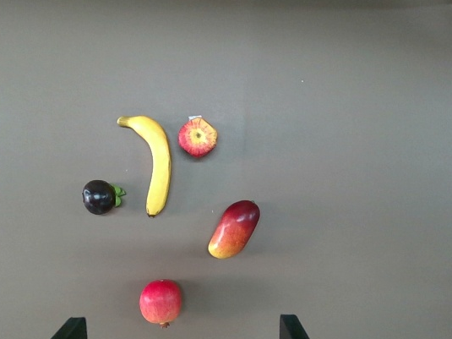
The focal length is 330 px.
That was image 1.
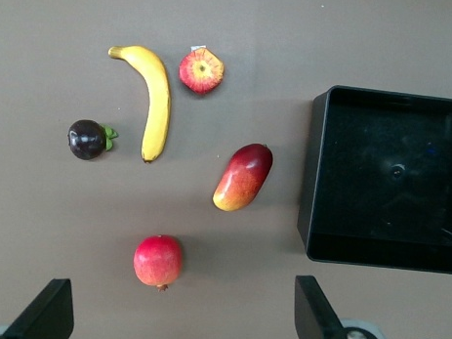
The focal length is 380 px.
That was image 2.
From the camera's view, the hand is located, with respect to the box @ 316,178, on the left.
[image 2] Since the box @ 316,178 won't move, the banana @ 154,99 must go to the right in the image to meet it.
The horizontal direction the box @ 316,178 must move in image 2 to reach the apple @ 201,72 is left.
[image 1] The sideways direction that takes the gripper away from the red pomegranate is right.
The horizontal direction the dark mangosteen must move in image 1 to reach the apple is right.
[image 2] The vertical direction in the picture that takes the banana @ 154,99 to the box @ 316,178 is down.
